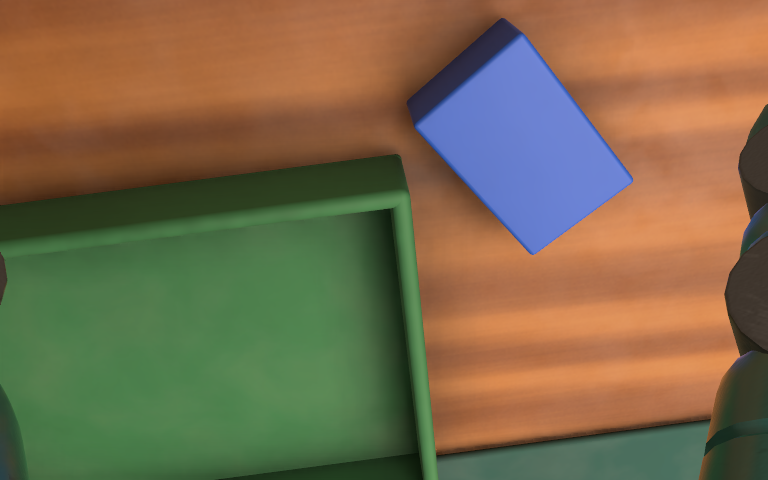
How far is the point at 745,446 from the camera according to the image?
0.062 meters

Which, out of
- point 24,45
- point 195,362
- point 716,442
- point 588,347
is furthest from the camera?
point 588,347

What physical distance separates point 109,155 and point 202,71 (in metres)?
0.059

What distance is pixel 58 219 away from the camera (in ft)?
0.891

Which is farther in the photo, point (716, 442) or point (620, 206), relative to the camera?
point (620, 206)

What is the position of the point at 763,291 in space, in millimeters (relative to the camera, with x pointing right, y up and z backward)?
(44, -6, -73)

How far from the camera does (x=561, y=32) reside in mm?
275

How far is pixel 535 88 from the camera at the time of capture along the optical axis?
0.252 m

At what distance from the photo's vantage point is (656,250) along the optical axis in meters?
0.334

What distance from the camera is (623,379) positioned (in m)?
0.377

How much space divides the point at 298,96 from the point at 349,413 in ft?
0.604

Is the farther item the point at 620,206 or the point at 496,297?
the point at 496,297

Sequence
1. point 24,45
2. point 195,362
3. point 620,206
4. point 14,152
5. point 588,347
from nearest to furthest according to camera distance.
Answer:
point 24,45
point 14,152
point 620,206
point 195,362
point 588,347

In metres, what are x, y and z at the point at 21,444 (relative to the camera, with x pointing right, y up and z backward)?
(-0.038, -0.022, -0.067)

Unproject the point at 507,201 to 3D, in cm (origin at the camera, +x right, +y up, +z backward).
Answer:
(5.3, 1.7, -27.5)

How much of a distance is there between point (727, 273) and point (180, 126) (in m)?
0.290

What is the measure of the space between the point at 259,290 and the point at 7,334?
5.12 inches

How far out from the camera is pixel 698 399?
39.0cm

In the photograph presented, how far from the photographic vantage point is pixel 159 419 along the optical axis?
358 mm

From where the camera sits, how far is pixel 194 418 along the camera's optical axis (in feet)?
1.180

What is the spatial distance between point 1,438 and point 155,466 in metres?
0.347

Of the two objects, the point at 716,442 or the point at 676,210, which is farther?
the point at 676,210
